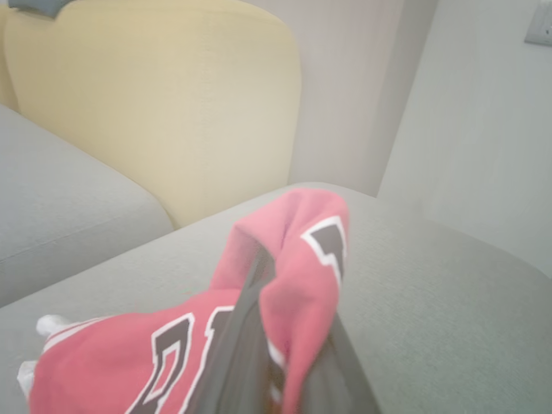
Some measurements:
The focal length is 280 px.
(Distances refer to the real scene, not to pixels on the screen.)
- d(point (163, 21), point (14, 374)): 21.3 in
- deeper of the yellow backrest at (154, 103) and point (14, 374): the yellow backrest at (154, 103)
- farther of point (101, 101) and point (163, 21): point (101, 101)
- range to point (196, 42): 18.1 in
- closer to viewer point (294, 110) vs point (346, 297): point (346, 297)
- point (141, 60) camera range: 20.3 in
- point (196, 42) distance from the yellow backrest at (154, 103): 5.3 in
